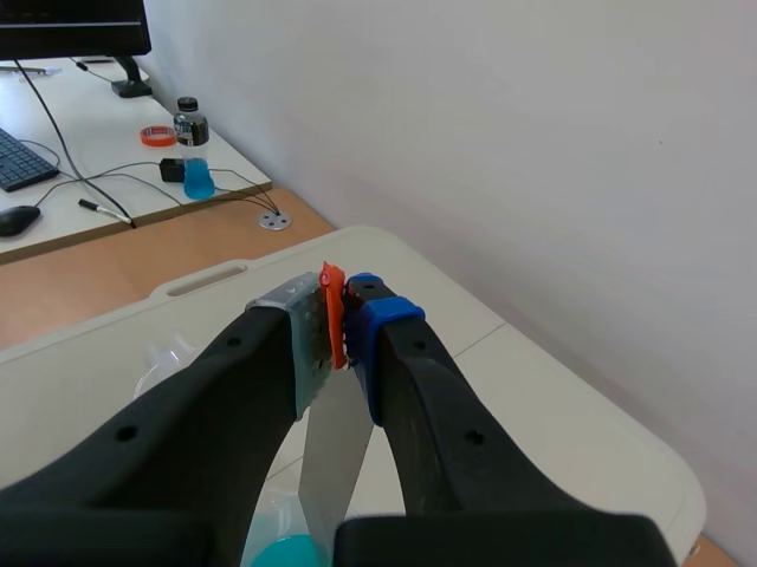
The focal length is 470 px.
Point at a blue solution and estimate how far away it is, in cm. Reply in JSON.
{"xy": [198, 182], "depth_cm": 107.5}
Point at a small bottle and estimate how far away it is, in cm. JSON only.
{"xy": [191, 124], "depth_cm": 96.1}
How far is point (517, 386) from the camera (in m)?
0.517
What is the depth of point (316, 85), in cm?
93.2
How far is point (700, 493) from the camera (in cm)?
44.9
